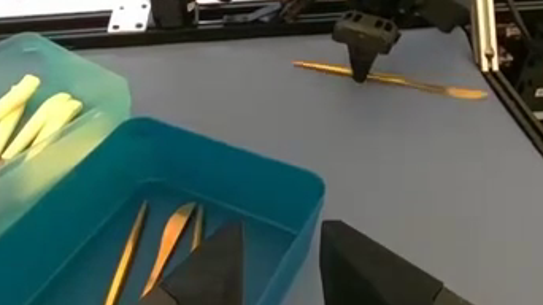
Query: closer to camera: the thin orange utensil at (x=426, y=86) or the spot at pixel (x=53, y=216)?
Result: spot at pixel (x=53, y=216)
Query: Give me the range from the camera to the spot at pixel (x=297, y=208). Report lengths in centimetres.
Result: 41.0
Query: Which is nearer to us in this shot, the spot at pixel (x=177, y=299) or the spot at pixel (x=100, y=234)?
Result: spot at pixel (x=177, y=299)
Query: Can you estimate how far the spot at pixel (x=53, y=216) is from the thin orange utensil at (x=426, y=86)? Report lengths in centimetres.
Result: 41.1
